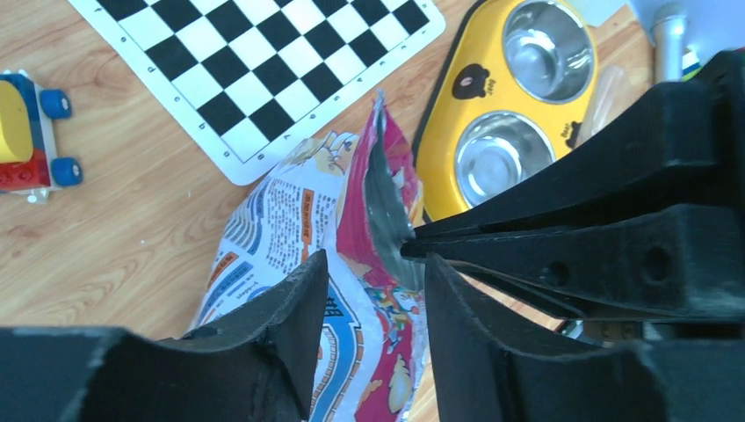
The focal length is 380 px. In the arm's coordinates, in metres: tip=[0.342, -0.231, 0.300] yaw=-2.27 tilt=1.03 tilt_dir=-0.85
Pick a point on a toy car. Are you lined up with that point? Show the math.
Toy car: pixel (37, 171)
Spot straight below the gripper: (363, 259)
Gap right in the image: about -0.239 m
Gap up in the image: about 0.071 m
Image right, in the arm's axes = (cos(yaw), sin(yaw)) = (cos(-2.27), sin(-2.27)) = (-0.644, -0.765)
Image up, in the arm's axes = (-sin(yaw), cos(yaw)) = (0.765, -0.644)
Move = gap right * image right + gap up * image up = -0.239 * (-0.644, -0.765) + 0.071 * (0.765, -0.644) = (0.208, 0.137) m
Goal = tip + move = (0.342, -0.231) + (0.208, 0.137) = (0.550, -0.094) m
Distance to move = sqrt(0.208^2 + 0.137^2) = 0.249 m
Lined up (within 0.02 m)? 0.249 >= 0.02, so no
